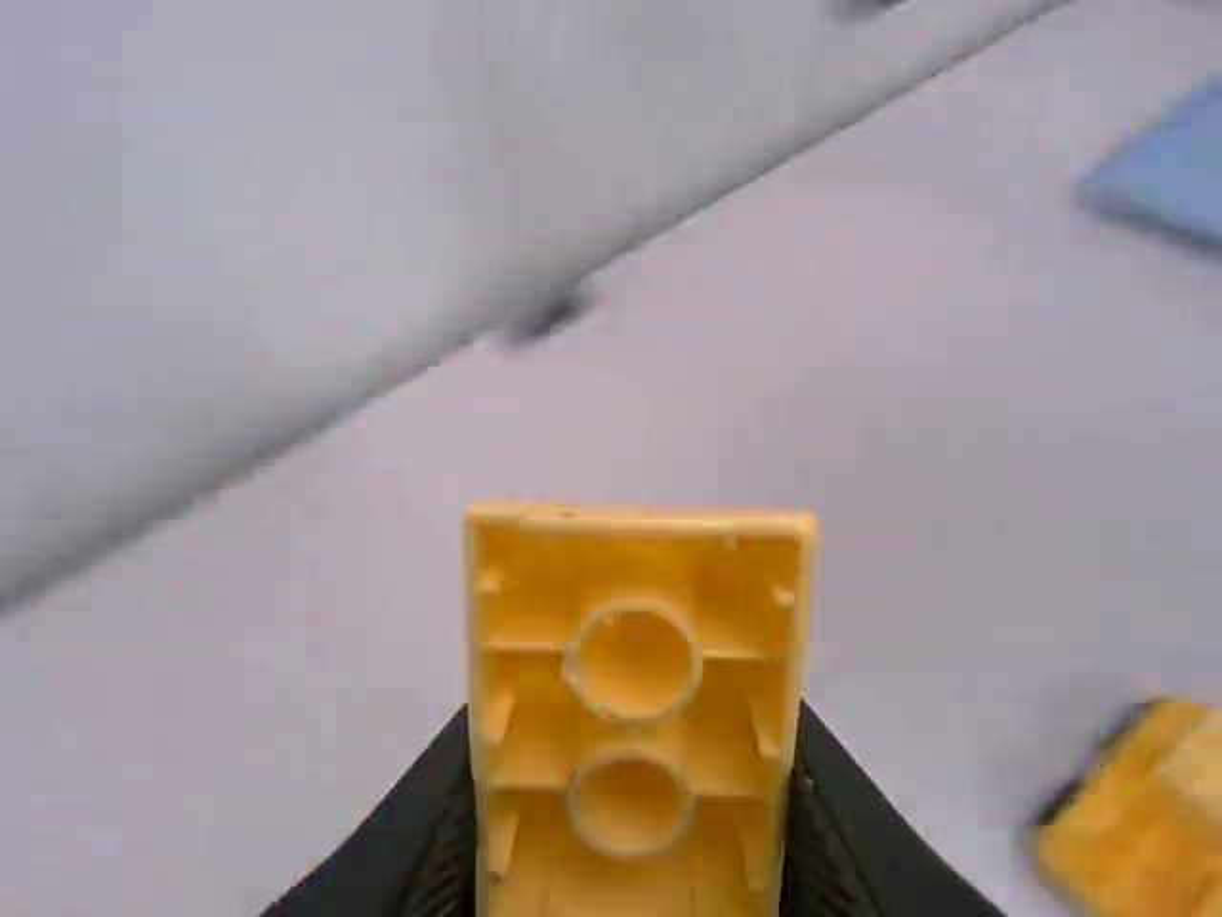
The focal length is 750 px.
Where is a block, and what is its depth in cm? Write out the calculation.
Location: (634, 698)
Opposite edges: (470, 710), (797, 710)
Span in the image = 797 - 470 = 327 px
Actual span ≈ 3.3 cm
Depth = focal length · actual span / span in the image = 750 · 3.3 / 327 = 7.6 cm
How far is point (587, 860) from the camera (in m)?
0.077
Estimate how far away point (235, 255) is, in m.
0.382
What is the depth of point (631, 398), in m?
0.470
